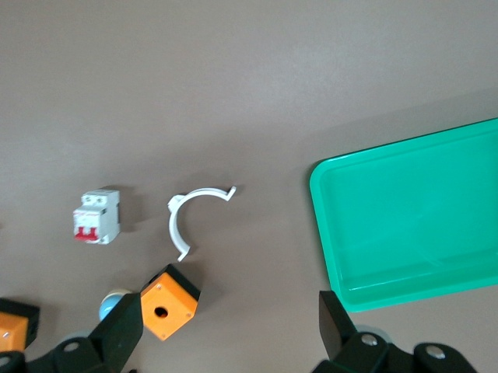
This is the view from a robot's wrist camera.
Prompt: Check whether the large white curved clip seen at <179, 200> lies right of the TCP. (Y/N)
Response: N

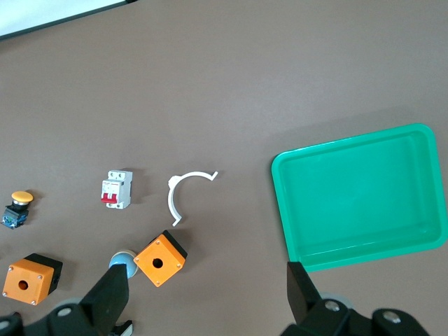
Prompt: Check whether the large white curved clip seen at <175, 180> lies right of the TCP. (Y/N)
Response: N

